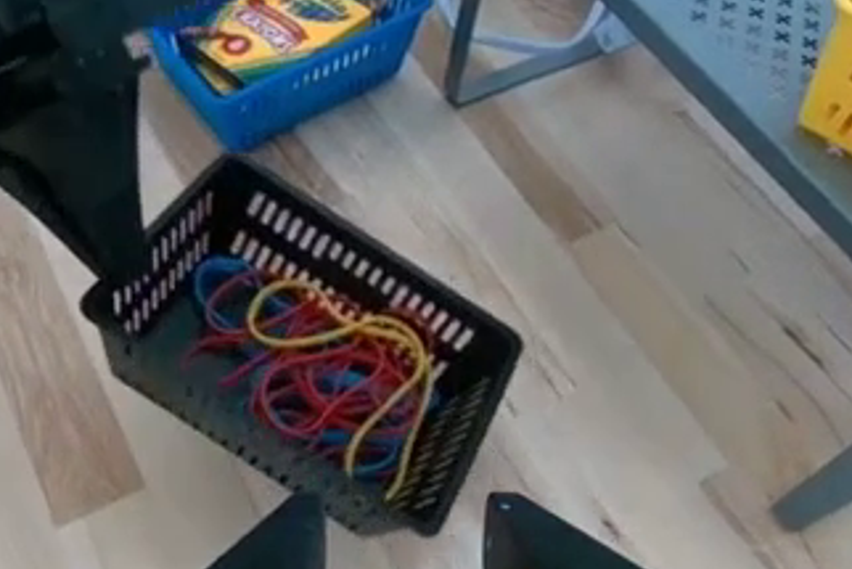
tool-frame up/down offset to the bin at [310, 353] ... Down 7.1 cm
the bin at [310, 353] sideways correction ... Left 1.8 cm
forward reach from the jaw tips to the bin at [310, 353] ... 27.9 cm
